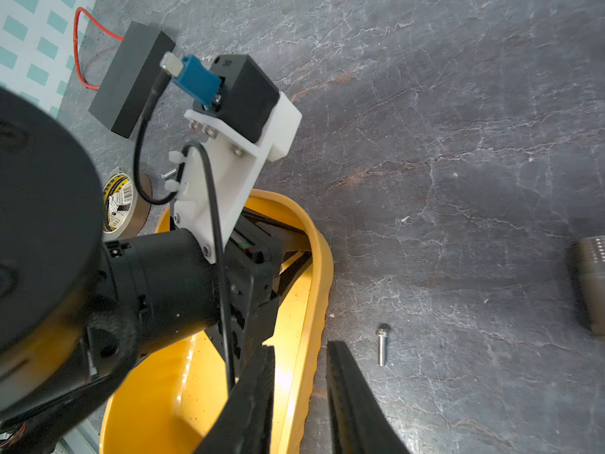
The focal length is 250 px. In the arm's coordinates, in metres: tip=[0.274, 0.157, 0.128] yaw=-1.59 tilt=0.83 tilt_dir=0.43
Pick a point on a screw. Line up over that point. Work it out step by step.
Screw: pixel (382, 331)
Going straight down, the gripper lands at: (366, 328)
Error right in the picture ≈ 0.014 m
Error up in the picture ≈ -0.001 m
Picture right, in the arm's axes = (cos(yaw), sin(yaw)) = (cos(-1.59), sin(-1.59)) = (-0.019, -1.000)
Picture up, in the arm's axes = (-sin(yaw), cos(yaw)) = (1.000, -0.019)
Move = error right × picture right + error up × picture up = 0.014 × (-0.019, -1.000) + (-0.001) × (1.000, -0.019) = (-0.001, -0.014) m
Target = tip + move = (0.274, 0.157) + (-0.001, -0.014) = (0.273, 0.143) m
Distance to move = √((-0.001)² + (-0.014)²) = 0.014 m
Lined up before the move (within 0.02 m)? 0.014 < 0.02, so yes
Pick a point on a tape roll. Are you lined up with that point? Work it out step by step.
Tape roll: pixel (125, 207)
Going straight down, the gripper lands at: (366, 328)
Error right in the picture ≈ -0.330 m
Error up in the picture ≈ 0.133 m
Picture right, in the arm's axes = (cos(yaw), sin(yaw)) = (cos(-1.59), sin(-1.59)) = (-0.019, -1.000)
Picture up, in the arm's axes = (-sin(yaw), cos(yaw)) = (1.000, -0.019)
Move = error right × picture right + error up × picture up = -0.330 × (-0.019, -1.000) + 0.133 × (1.000, -0.019) = (0.139, 0.327) m
Target = tip + move = (0.274, 0.157) + (0.139, 0.327) = (0.413, 0.484) m
Distance to move = √(0.139² + 0.327²) = 0.355 m
Lined up (within 0.02 m)? 0.355 ≥ 0.02, so no
